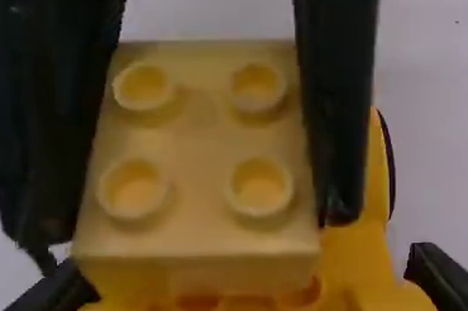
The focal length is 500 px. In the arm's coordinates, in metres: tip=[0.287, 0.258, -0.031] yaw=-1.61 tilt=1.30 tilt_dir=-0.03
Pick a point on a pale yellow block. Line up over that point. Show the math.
Pale yellow block: at (203, 130)
Going straight down, the gripper lands at: (264, 273)
Error right in the picture ~ -0.008 m
Error up in the picture ~ 0.003 m
Picture right, in the arm's axes = (cos(yaw), sin(yaw)) = (cos(-1.61), sin(-1.61)) = (-0.039, -0.999)
Picture up, in the arm's axes = (-sin(yaw), cos(yaw)) = (0.999, -0.039)
Move = error right * picture right + error up * picture up = -0.008 * (-0.039, -0.999) + 0.003 * (0.999, -0.039) = (0.003, 0.008) m
Goal = tip + move = (0.287, 0.258) + (0.003, 0.008) = (0.290, 0.266) m
Distance to move = sqrt(0.003**2 + 0.008**2) = 0.009 m
Lined up already (within 0.02 m)? 0.009 < 0.02, so yes
